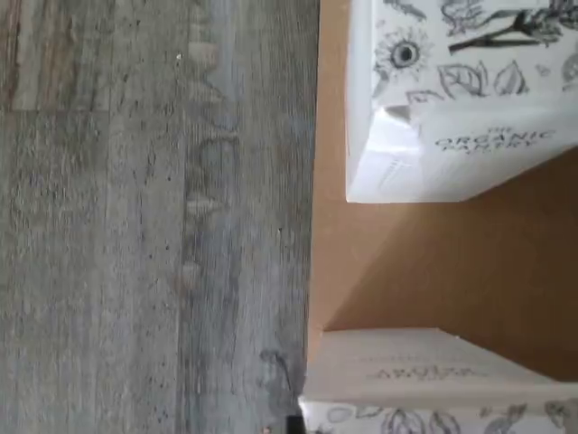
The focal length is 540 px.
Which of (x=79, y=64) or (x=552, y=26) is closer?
(x=552, y=26)

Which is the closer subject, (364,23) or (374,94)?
(374,94)

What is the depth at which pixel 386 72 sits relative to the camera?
0.128 metres

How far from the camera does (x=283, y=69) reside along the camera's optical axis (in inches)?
15.31

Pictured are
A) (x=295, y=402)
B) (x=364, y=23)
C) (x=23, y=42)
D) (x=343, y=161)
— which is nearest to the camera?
(x=364, y=23)

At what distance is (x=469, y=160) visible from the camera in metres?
0.169

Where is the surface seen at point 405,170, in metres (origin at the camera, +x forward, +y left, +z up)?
(0.194, -0.039, 0.020)

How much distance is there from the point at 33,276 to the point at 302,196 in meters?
0.196

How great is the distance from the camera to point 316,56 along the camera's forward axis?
389 millimetres

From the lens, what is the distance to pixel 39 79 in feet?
1.293

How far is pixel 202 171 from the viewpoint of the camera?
1.265 ft

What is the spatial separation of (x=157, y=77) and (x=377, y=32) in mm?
294

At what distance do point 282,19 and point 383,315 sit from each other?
224 mm

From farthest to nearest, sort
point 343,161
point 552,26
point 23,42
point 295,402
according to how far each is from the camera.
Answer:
point 23,42
point 295,402
point 343,161
point 552,26

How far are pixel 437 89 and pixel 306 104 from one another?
0.269 metres

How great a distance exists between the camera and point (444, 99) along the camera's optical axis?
0.124 metres

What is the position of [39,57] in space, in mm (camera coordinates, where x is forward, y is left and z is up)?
(395, 186, 122)

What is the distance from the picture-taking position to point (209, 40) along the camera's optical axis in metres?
0.392

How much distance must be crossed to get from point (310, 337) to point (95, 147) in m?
0.208

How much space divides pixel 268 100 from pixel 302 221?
8.9 centimetres

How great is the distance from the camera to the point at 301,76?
388mm

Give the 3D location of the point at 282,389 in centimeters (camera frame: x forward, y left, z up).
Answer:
(37.3, 1.0, -11.1)

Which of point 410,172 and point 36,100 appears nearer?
point 410,172
